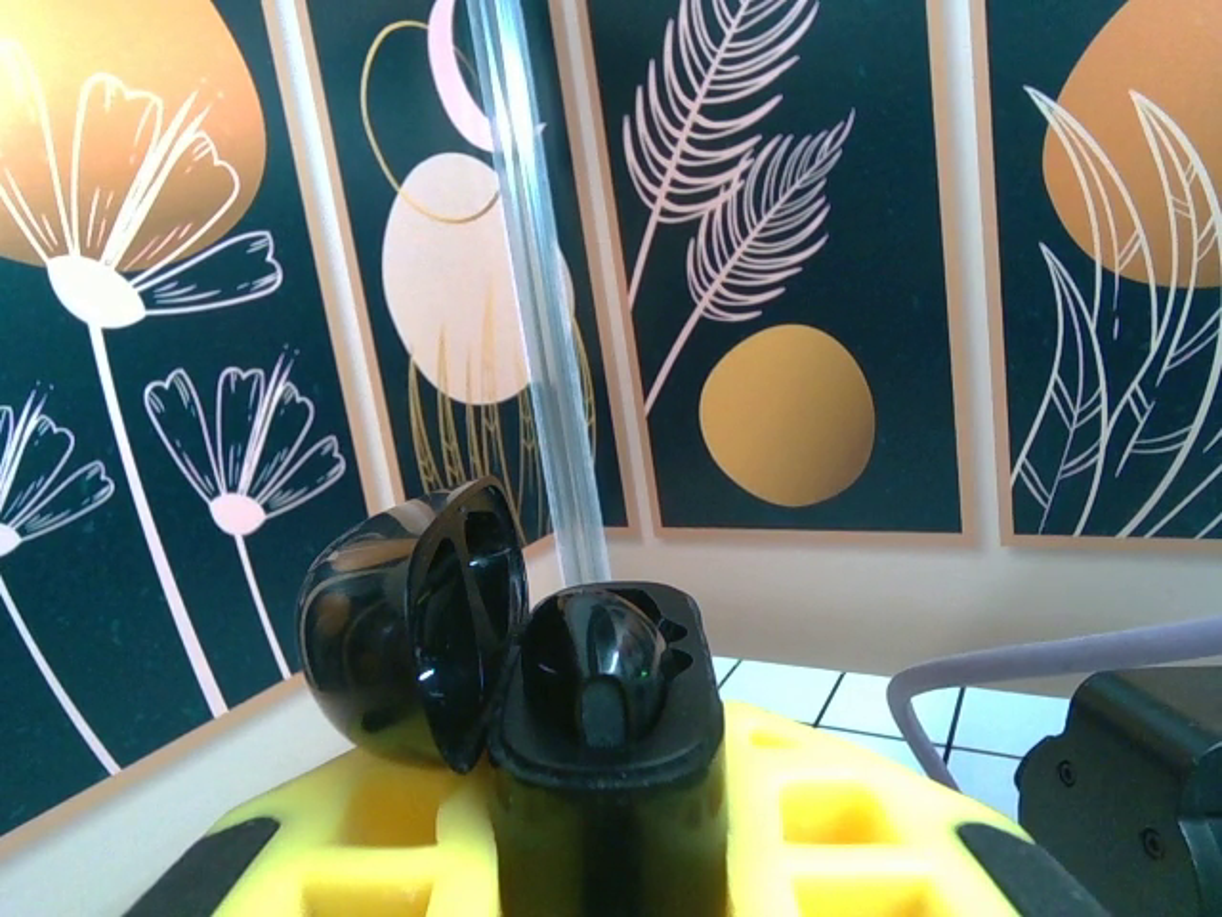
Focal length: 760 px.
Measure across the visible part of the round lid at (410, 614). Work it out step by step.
Physical size ≈ 2.8 cm
Endpoints: (367, 748), (450, 492)
Size in pixels = √((450 - 367)² + (748 - 492)²) = 269 px
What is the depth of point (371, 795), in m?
0.07
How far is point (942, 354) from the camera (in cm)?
65.6
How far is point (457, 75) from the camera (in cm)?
75.5
